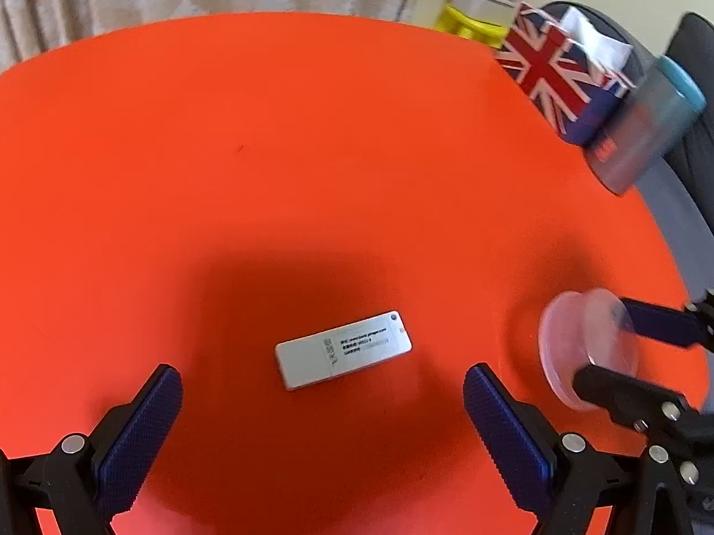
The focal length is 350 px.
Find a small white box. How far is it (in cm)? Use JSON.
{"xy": [336, 351], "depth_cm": 14.2}
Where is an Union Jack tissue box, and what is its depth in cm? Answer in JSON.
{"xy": [569, 88], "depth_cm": 25.2}
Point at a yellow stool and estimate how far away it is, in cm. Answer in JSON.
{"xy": [453, 21], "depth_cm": 106.6}
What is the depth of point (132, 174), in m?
0.18
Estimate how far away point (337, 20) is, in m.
0.32
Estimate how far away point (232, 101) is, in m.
0.22
